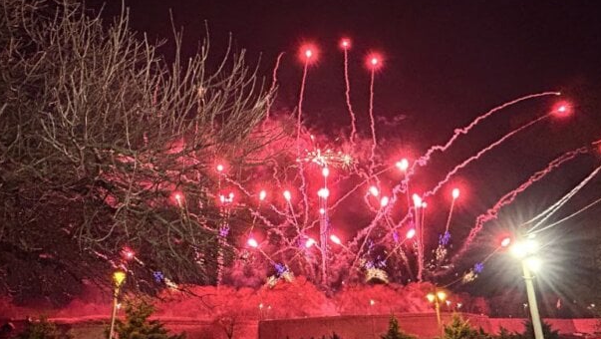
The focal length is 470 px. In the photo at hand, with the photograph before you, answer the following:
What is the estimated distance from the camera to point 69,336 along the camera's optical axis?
20.4 m

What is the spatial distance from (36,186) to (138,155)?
208 cm

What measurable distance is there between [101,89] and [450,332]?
2330 centimetres

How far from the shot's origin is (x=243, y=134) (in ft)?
30.0

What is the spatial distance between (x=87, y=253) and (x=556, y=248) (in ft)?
183

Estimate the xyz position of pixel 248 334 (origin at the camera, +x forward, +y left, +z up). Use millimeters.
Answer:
(37572, 4194, -13473)

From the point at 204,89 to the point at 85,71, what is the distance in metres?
2.00

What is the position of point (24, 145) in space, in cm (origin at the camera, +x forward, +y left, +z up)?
(794, 459, 39)

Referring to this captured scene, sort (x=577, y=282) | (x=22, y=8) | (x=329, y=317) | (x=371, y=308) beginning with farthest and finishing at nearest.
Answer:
(x=577, y=282), (x=371, y=308), (x=329, y=317), (x=22, y=8)

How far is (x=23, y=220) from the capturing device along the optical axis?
8.75 metres

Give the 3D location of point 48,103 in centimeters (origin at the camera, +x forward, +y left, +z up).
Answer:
(818, 431, 112)

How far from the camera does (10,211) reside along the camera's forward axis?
27.1 feet

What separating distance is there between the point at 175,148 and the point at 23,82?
9.48 feet

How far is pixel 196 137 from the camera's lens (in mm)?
8215

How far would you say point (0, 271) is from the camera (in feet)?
36.8

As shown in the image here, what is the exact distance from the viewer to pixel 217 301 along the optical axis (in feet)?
135

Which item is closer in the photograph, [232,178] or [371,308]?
[232,178]

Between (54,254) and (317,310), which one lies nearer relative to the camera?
(54,254)

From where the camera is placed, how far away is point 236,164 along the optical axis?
9.31 m

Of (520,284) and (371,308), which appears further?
(520,284)

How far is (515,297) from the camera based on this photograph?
202ft

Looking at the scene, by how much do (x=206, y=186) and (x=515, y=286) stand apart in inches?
2528

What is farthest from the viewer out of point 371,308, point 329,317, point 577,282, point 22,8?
point 577,282
